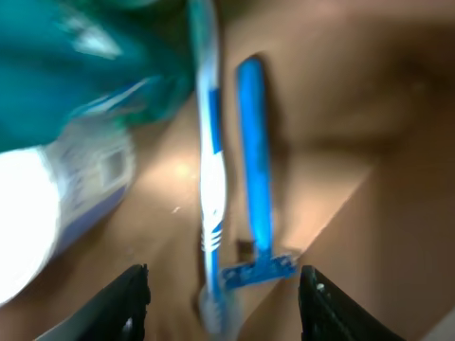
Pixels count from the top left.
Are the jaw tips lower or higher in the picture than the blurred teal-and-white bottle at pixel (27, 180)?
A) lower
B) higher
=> A
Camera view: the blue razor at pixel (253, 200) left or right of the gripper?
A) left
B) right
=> B
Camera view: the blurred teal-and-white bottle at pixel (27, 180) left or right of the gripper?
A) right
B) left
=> B
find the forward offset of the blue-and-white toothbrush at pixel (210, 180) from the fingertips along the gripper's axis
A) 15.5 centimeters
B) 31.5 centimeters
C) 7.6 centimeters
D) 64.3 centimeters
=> C
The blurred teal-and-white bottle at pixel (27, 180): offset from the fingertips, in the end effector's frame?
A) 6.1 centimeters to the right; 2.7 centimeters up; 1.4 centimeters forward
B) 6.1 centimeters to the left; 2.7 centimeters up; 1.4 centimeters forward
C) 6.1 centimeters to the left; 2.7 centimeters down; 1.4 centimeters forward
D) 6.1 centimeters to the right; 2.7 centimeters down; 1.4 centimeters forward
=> B
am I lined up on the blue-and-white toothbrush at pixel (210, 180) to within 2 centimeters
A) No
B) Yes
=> B
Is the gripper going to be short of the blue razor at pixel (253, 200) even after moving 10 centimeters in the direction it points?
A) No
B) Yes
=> A
